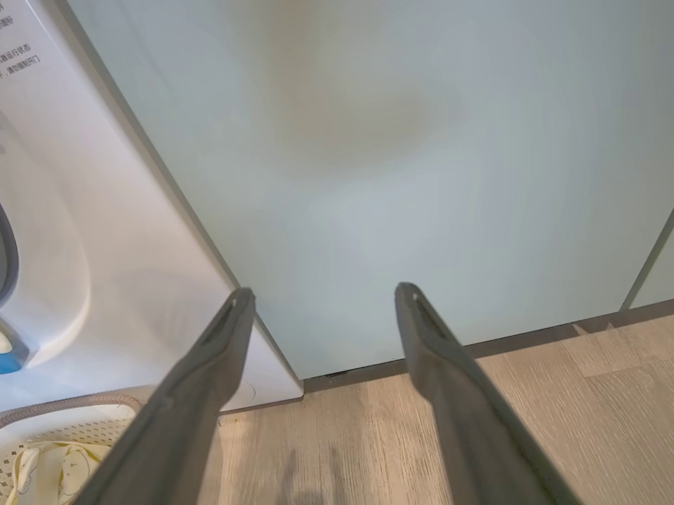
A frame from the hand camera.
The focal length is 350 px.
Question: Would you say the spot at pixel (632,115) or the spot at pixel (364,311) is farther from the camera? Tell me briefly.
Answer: The spot at pixel (364,311).

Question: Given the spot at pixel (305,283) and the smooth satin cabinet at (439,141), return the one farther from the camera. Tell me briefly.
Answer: Probably the spot at pixel (305,283).

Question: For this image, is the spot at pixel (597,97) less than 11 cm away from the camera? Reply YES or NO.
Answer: NO

